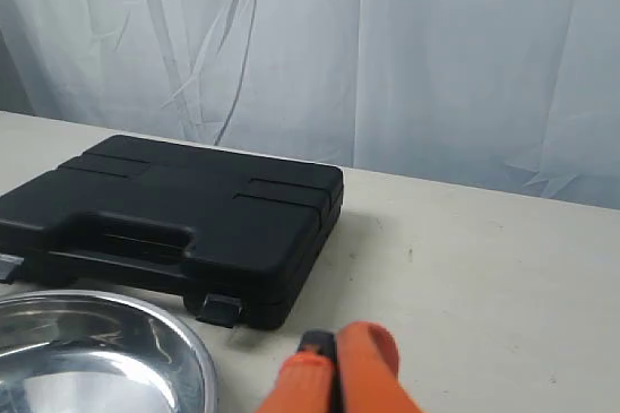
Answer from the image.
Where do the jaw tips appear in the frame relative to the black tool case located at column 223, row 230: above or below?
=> below
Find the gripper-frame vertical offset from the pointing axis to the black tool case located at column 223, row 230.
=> down: 3.7 inches
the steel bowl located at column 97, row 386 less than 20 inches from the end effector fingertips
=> yes
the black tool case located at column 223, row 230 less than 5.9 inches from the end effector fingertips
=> no
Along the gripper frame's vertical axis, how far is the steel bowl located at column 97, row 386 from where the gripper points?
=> down: 6.4 inches
